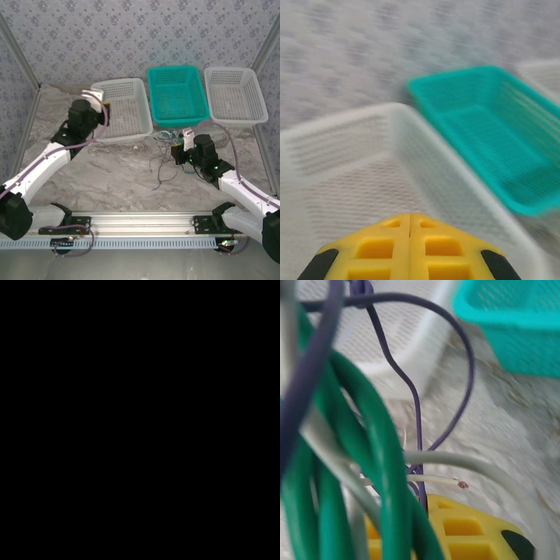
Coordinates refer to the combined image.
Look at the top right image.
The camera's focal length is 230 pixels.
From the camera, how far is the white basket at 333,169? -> 16.2 in
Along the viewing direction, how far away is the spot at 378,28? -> 16.5 in
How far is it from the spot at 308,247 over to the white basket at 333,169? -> 5.6 in
